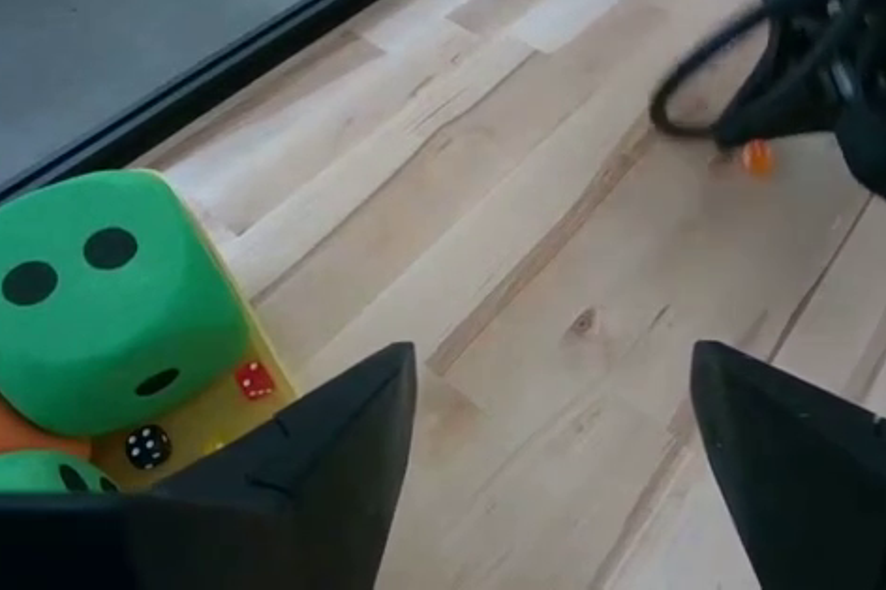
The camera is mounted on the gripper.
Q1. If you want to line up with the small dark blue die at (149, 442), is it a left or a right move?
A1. Left.

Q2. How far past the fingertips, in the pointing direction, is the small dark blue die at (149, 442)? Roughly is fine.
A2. About 13cm.

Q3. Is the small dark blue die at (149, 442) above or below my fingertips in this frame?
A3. Below.

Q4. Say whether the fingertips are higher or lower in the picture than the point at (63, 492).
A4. Higher.

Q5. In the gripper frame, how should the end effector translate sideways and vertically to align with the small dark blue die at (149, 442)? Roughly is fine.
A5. 17cm left, 11cm down.

